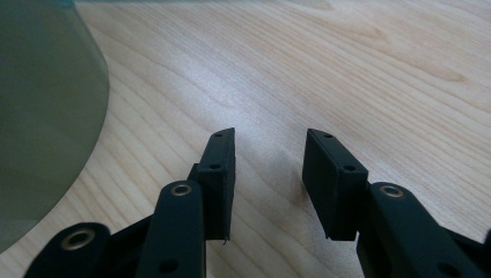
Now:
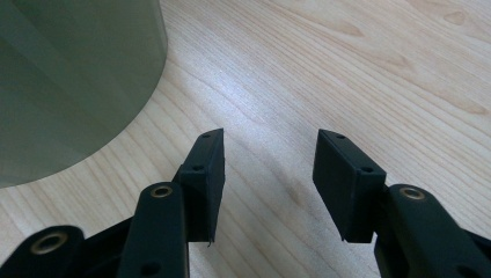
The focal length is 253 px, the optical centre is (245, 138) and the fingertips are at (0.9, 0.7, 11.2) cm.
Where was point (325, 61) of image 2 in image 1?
[296, 38]
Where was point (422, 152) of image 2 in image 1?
[400, 124]
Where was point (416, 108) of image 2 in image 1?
[391, 79]
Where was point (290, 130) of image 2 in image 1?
[260, 111]
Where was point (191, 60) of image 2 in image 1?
[153, 46]
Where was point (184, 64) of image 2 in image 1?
[145, 50]
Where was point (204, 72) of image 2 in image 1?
[166, 57]
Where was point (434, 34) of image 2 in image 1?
[407, 3]
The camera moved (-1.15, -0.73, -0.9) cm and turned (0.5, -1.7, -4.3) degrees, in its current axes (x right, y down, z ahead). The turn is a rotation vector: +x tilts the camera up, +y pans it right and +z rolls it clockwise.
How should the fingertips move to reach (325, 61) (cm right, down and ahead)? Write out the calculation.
Match in image 1: (296, 38)
Lens distortion: small
With the camera's turn undone = (296, 38) rotated by (-0.5, 1.7, 4.3) degrees = (311, 44)
Parallax in y = 44 - 61 = -17 px
Pixels from centre = 44 - 138 = -94 px
Depth = (focal length * move down - pixels from centre * move ahead) / parallax = (253 * (-0.73) - (-94) * (-0.9)) / (-17) = (-184.69 - 84.6) / (-17) = -269.29 / (-17) = 15.8 cm
Right of the camera = (x - centre x) * depth / focal length = (325 - 245) * 15.8 / 253 = 5.0 cm
Down from the camera = (y - centre y) * depth / focal length = (61 - 138) * 15.8 / 253 = -4.8 cm
From the fingertips = (right, down, depth) - fingertips = (5.0, -4.8, 15.8) - (0.9, 0.7, 11.2) = (4.1, -5.5, 4.6) cm
Would closing now pinch that exact spot? no
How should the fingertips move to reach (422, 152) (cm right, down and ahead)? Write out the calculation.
Match in image 1: (400, 124)
Lens distortion: small
With the camera's turn undone = (400, 124) rotated by (-0.5, 1.7, 4.3) degrees = (411, 138)
Parallax in y = 138 - 152 = -14 px
Pixels from centre = 138 - 138 = 0 px
Depth = (focal length * move down - pixels from centre * move ahead) / parallax = (253 * (-0.73) - 0 * (-0.9)) / (-14) = (-184.69 - 0) / (-14) = -184.69 / (-14) = 13.2 cm
Right of the camera = (x - centre x) * depth / focal length = (422 - 245) * 13.2 / 253 = 9.2 cm
Down from the camera = (y - centre y) * depth / focal length = (152 - 138) * 13.2 / 253 = 0.7 cm
From the fingertips = (right, down, depth) - fingertips = (9.2, 0.7, 13.2) - (0.9, 0.7, 11.2) = (8.3, 0.0, 2.0) cm
Would closing now pinch that exact spot? no
